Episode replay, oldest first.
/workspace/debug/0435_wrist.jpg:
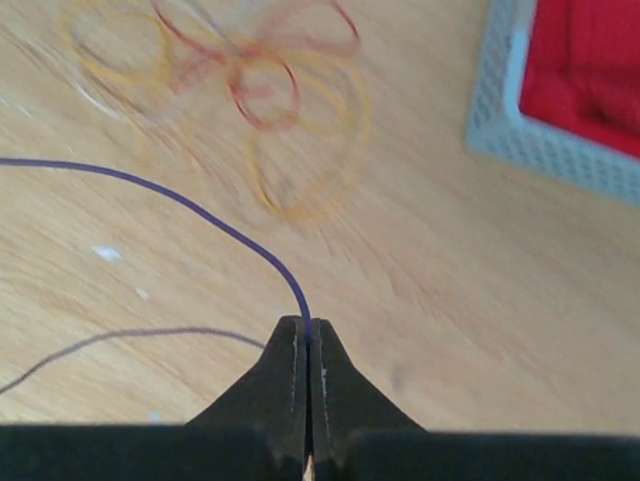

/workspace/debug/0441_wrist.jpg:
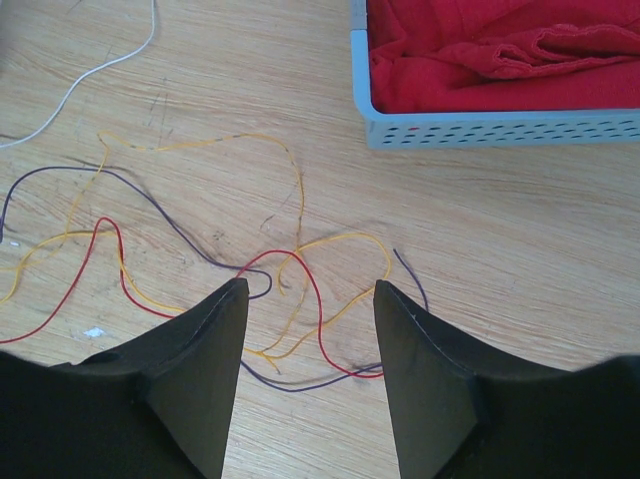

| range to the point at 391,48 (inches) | 11.5 |
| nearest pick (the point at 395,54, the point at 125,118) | point at 395,54 |
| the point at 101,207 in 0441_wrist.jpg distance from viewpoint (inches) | 13.2 |
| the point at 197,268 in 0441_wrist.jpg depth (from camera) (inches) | 12.9 |
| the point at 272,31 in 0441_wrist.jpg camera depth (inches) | 13.8 |
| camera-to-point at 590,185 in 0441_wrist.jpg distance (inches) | 12.9 |
